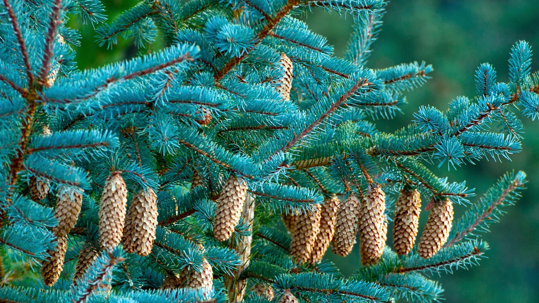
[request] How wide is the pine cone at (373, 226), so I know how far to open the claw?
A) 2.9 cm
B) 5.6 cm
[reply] A) 2.9 cm
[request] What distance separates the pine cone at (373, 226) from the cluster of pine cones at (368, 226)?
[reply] 0.5 cm
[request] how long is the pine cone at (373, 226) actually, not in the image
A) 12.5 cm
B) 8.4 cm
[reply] B) 8.4 cm
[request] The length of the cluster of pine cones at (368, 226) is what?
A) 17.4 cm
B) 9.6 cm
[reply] A) 17.4 cm
